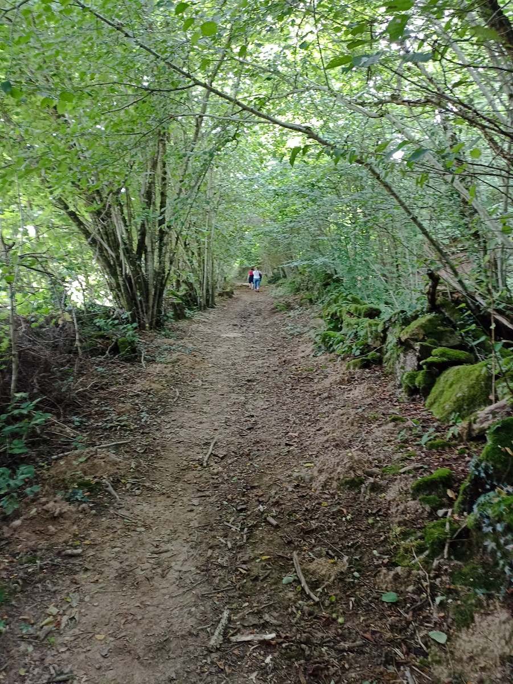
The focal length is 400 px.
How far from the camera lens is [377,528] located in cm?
338

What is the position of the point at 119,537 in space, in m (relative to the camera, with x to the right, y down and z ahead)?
(-1.21, 1.73, 3.50)

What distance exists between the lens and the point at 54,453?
14.2ft

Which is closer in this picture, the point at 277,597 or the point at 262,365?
the point at 277,597

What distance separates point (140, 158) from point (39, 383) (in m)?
3.76

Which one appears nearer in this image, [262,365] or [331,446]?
[331,446]

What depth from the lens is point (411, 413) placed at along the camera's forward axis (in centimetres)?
485

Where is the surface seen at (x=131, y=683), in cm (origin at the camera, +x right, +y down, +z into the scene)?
(-74, 203, 235)

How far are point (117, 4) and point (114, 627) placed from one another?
18.9ft

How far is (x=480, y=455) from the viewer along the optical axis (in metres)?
3.04

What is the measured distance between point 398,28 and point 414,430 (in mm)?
3808

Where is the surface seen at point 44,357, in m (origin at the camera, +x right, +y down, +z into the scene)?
(-2.62, 0.19, 4.89)

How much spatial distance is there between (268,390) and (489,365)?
3.65 m

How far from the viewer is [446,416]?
4.35 m

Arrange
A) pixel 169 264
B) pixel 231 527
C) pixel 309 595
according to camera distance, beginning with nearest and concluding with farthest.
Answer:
pixel 309 595, pixel 231 527, pixel 169 264

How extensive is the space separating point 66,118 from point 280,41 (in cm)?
329

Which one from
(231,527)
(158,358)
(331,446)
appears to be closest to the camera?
(231,527)

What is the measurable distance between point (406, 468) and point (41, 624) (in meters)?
3.19

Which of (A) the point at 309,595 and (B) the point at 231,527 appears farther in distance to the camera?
(B) the point at 231,527

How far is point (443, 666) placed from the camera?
7.62 feet

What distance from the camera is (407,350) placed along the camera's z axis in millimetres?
5609

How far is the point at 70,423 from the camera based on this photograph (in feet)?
16.3

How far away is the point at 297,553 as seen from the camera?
131 inches
